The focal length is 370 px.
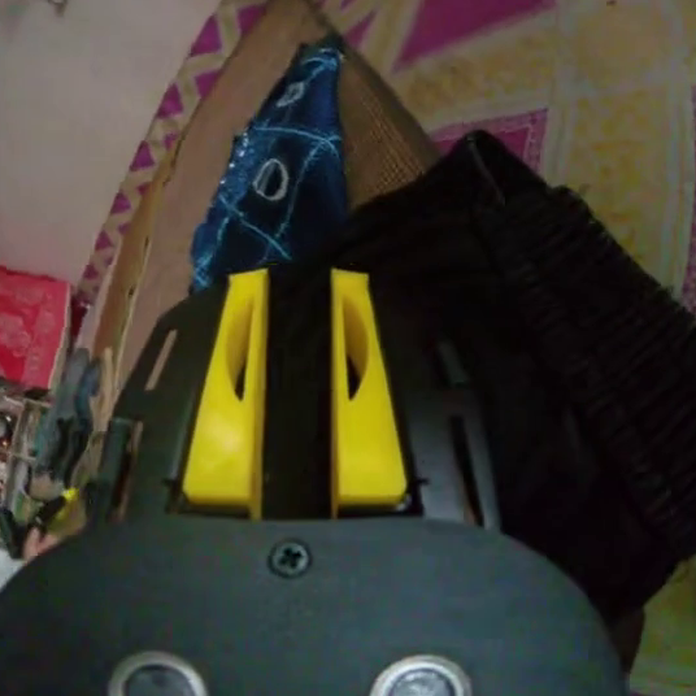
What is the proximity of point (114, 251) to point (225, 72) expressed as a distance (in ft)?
5.873

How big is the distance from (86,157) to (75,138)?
15.5 centimetres

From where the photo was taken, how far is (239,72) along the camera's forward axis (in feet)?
3.498

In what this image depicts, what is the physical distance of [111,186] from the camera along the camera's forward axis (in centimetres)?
197.3

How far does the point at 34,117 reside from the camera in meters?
1.391

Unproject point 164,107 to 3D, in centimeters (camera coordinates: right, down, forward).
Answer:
(-102.6, -133.4, 161.4)

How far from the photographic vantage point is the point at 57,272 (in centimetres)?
252.6

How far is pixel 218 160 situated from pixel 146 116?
56.23 inches

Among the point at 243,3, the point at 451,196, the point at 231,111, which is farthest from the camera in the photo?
the point at 243,3

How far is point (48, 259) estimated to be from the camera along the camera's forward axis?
93.44 inches

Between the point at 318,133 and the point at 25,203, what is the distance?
9.299ft

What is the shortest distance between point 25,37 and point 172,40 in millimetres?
881

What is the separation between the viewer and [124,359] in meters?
0.966

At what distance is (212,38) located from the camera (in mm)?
1347

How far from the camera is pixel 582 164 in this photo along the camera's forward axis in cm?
19.1

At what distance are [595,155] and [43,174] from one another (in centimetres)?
286.0

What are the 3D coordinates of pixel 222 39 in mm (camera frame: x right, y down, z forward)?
(-605, -1542, 1365)

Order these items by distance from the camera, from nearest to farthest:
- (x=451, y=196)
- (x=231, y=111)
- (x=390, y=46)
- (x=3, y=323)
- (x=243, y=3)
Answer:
(x=451, y=196)
(x=390, y=46)
(x=231, y=111)
(x=243, y=3)
(x=3, y=323)

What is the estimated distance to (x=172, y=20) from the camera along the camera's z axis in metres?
1.217

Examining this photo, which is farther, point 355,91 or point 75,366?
point 75,366

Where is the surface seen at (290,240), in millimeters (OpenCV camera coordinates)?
(-63, -116, 389)

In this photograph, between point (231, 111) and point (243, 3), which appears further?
point (243, 3)

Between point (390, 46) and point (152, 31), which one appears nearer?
point (390, 46)
